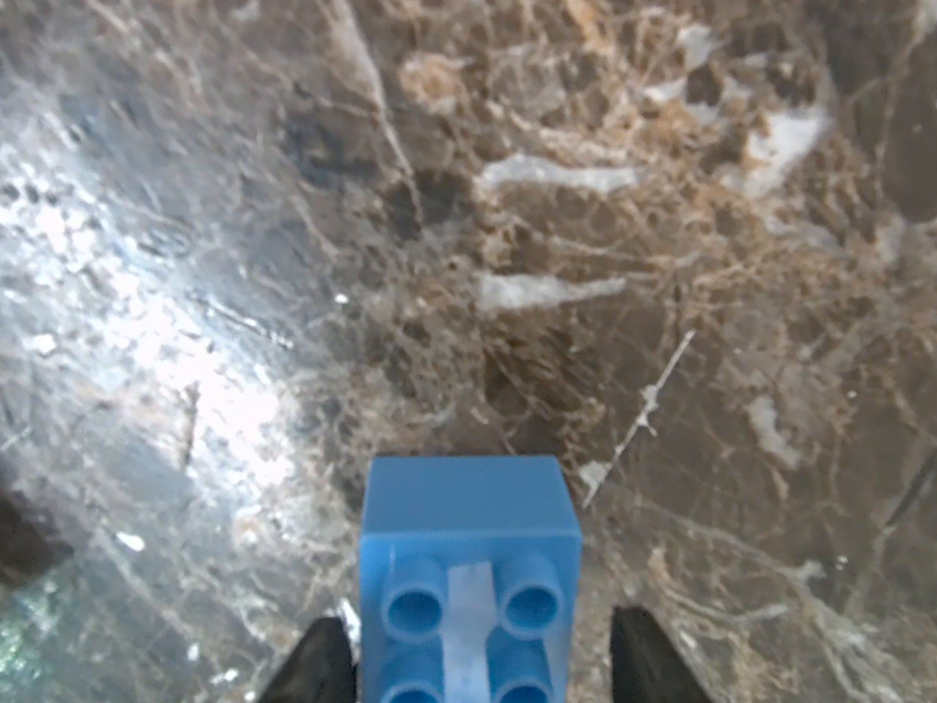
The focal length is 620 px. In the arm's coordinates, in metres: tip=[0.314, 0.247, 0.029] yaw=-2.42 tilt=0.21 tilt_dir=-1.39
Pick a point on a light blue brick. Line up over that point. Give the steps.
Light blue brick: at (465, 511)
Where the gripper would land: (483, 651)
Gap right in the image ≈ -0.002 m
Gap up in the image ≈ 0.022 m
Image right, in the arm's axes = (cos(yaw), sin(yaw)) = (cos(-2.42), sin(-2.42)) = (-0.751, -0.661)
Image up, in the arm's axes = (-sin(yaw), cos(yaw)) = (0.661, -0.751)
Move = gap right × image right + gap up × image up = -0.002 × (-0.751, -0.661) + 0.022 × (0.661, -0.751) = (0.016, -0.015) m
New position = tip + move = (0.314, 0.247) + (0.016, -0.015) = (0.330, 0.232) m
Distance to move = √(0.016² + (-0.015)²) = 0.022 m
Lined up before the move (within 0.02 m)? 0.022 ≥ 0.02, so no
